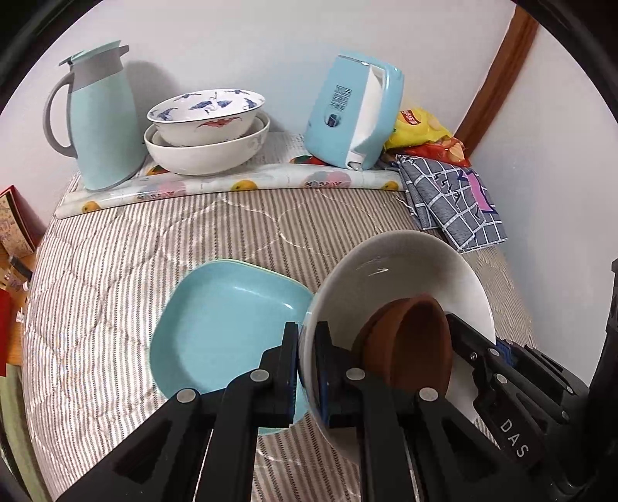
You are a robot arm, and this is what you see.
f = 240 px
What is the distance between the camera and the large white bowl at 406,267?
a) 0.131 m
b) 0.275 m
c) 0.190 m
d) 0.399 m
a
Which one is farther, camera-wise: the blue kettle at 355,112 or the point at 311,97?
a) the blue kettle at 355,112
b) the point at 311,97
b
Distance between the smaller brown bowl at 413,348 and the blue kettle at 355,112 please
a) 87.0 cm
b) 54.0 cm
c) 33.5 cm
c
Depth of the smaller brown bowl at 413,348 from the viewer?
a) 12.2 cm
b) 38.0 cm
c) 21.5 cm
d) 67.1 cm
a
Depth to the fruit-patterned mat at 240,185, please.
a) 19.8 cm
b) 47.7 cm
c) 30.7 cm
c
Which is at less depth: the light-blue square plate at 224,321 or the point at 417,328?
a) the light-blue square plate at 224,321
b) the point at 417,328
b
